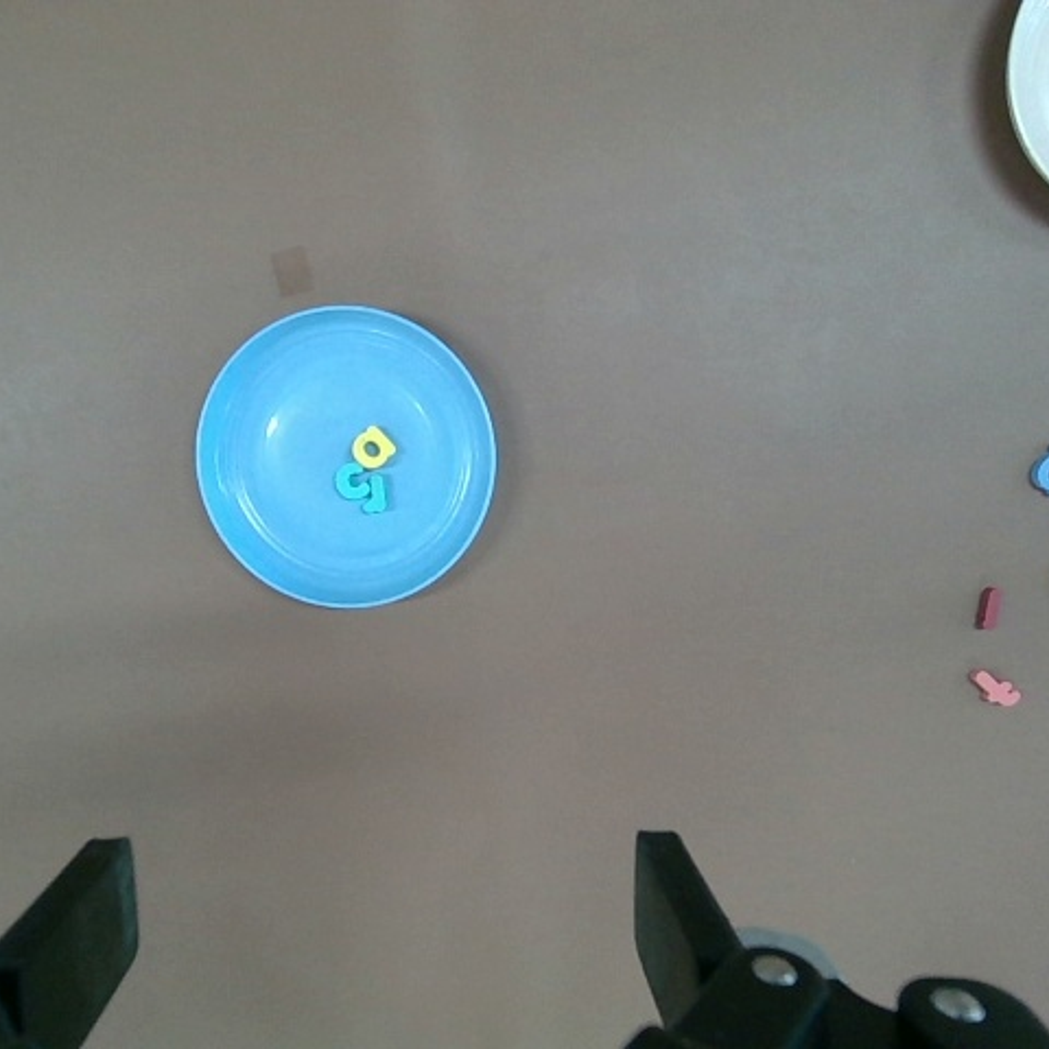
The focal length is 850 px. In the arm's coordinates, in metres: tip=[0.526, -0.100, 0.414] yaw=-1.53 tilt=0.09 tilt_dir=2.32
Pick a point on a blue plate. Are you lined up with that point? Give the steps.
Blue plate: pixel (328, 372)
Where the gripper would land: (468, 540)
Error right in the image: about -0.092 m
Error up in the image: about 0.112 m
Image right, in the arm's axes = (cos(yaw), sin(yaw)) = (cos(-1.53), sin(-1.53)) = (0.041, -0.999)
Image up, in the arm's axes = (-sin(yaw), cos(yaw)) = (0.999, 0.041)
Move = error right * image right + error up * image up = -0.092 * (0.041, -0.999) + 0.112 * (0.999, 0.041) = (0.108, 0.097) m
Goal = tip + move = (0.526, -0.100) + (0.108, 0.097) = (0.634, -0.003) m
Distance to move = sqrt(0.108^2 + 0.097^2) = 0.145 m
Lined up (within 0.02 m)? 0.145 >= 0.02, so no
